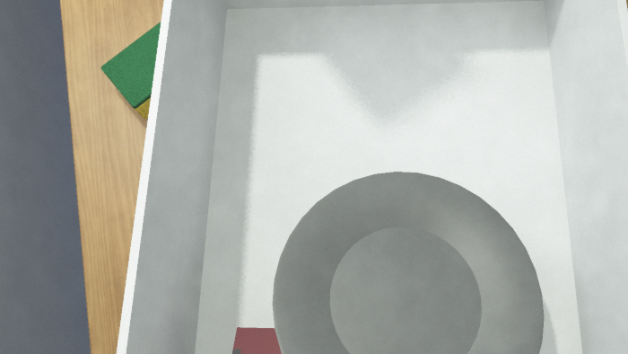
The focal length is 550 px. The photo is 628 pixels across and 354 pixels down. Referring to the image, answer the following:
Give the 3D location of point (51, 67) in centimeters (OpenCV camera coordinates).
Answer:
(-55.6, -23.1, 116.7)

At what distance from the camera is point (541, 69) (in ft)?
2.04

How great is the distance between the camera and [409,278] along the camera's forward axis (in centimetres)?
51.0

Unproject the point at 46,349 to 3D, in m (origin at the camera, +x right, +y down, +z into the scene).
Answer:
(-0.437, 0.282, 0.897)

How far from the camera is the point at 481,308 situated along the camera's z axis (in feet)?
1.65

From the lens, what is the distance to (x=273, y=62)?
66.0cm

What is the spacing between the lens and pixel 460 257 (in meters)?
0.52

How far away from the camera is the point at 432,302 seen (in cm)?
50.3

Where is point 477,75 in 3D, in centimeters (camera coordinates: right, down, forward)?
(18.9, -11.6, 62.8)

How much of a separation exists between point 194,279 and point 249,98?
221mm

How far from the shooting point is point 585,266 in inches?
20.51

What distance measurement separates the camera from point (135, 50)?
0.65 m

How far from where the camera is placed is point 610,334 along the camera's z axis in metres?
0.47
